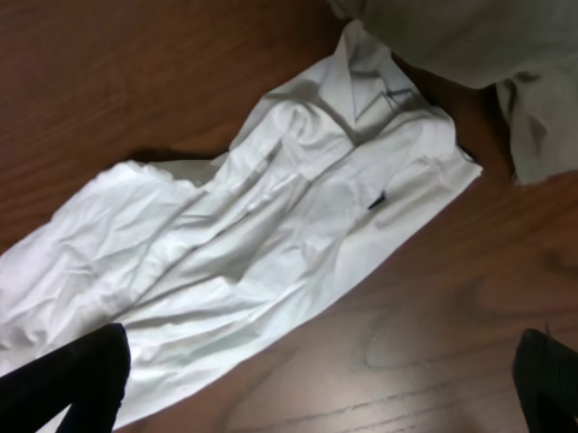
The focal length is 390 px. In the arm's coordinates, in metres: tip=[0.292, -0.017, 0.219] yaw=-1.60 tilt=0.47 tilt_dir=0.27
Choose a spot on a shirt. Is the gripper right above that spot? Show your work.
Shirt: at (265, 229)
Going straight down, the gripper lands at: (363, 265)
Error right in the image ≈ -0.078 m
Error up in the image ≈ 0.028 m
Image right, in the arm's axes = (cos(yaw), sin(yaw)) = (cos(-1.60), sin(-1.60)) = (-0.029, -1.000)
Image up, in the arm's axes = (-sin(yaw), cos(yaw)) = (1.000, -0.029)
Move = error right × image right + error up × image up = -0.078 × (-0.029, -1.000) + 0.028 × (1.000, -0.029) = (0.030, 0.077) m
Target = tip + move = (0.292, -0.017) + (0.030, 0.077) = (0.322, 0.060) m
Length of the move = √(0.030² + 0.077²) = 0.083 m
Lined up (within 0.02 m)? 0.083 ≥ 0.02, so no
